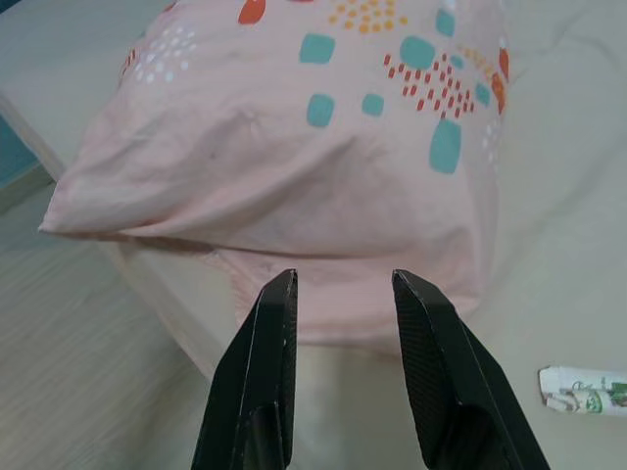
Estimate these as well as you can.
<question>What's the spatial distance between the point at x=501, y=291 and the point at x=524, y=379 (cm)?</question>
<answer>about 6.8 centimetres</answer>
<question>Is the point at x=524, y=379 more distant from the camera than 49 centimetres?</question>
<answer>no</answer>
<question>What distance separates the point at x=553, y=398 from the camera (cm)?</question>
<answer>about 28.1 centimetres</answer>
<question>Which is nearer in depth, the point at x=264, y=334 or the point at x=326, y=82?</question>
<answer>the point at x=264, y=334</answer>
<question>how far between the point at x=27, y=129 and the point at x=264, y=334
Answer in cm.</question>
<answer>about 66.1 centimetres</answer>
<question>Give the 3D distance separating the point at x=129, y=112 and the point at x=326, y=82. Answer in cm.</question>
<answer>about 15.3 centimetres</answer>
